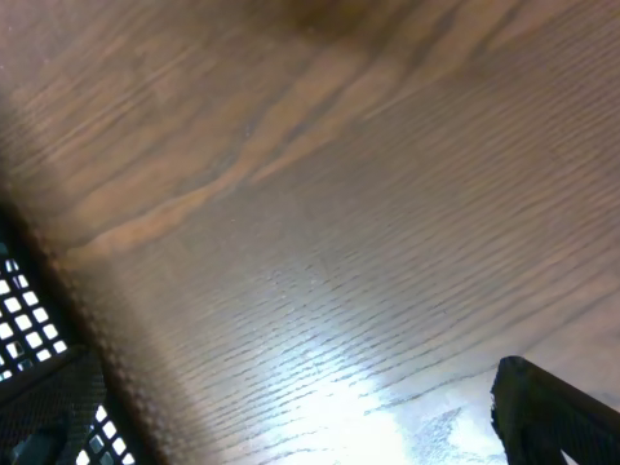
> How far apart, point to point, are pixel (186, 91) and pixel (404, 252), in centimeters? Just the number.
16.3
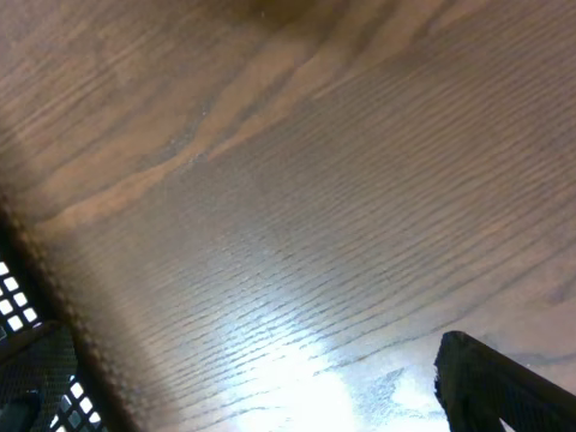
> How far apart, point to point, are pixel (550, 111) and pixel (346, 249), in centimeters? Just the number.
14.0
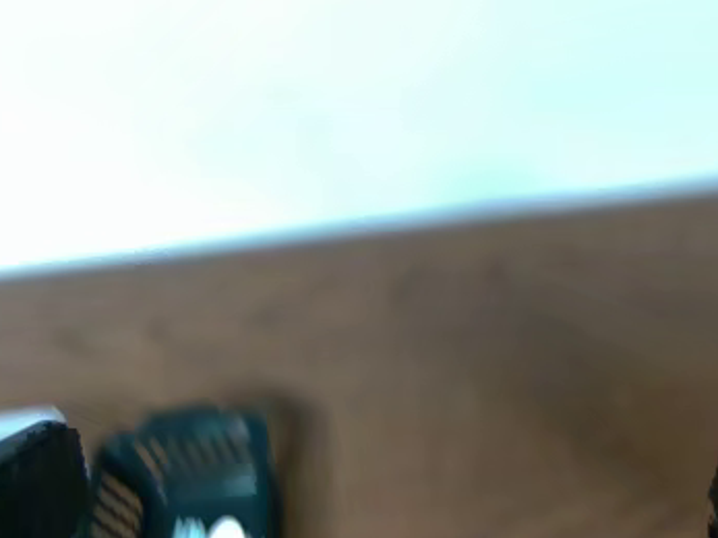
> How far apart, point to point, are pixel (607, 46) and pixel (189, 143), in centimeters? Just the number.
38.5
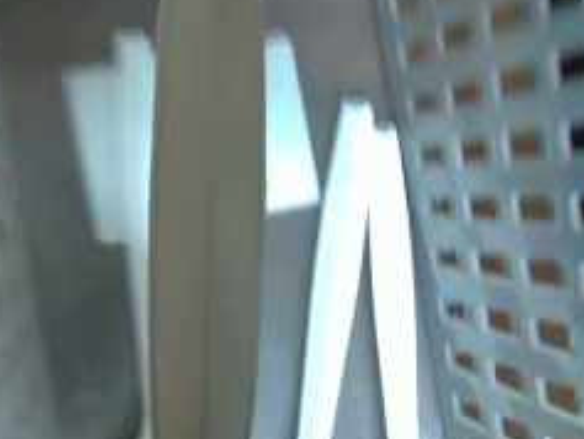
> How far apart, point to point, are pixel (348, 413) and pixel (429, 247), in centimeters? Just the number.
5.0
